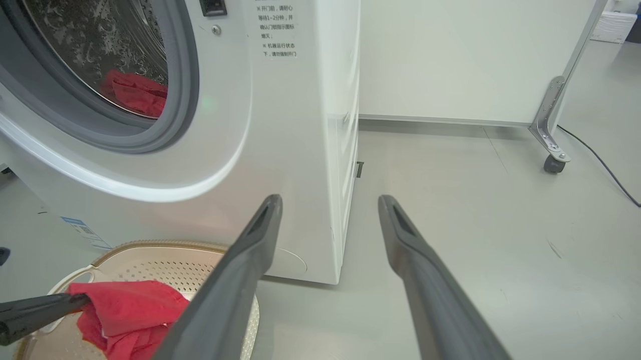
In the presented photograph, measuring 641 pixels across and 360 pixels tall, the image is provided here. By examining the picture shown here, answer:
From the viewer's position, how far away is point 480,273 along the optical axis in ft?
1.46

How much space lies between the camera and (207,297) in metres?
0.06

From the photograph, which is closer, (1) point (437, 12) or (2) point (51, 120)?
(2) point (51, 120)

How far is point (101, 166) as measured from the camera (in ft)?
1.12

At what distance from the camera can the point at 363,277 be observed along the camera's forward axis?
45.9 cm

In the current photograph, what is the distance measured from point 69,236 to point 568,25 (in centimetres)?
129.5

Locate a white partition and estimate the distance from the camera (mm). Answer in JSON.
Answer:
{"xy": [450, 59], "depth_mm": 644}

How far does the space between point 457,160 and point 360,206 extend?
345 millimetres

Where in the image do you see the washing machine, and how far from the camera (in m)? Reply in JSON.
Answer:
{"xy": [300, 125], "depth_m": 0.227}

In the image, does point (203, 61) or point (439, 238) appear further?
point (439, 238)

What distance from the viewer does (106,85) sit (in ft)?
1.25

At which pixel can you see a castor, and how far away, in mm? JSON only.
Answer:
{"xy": [553, 162], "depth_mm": 619}

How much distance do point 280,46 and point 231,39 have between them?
48 millimetres

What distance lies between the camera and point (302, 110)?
216 mm

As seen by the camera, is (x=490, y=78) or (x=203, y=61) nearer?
(x=203, y=61)

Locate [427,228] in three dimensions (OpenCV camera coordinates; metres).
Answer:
(0.236, 0.065, 0.533)

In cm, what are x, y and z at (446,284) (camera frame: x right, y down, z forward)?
(3.5, 2.3, 6.7)

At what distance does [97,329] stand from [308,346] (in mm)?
266

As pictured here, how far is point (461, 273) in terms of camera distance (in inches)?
17.61

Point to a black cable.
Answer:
[605,165]

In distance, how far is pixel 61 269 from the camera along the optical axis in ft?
1.65
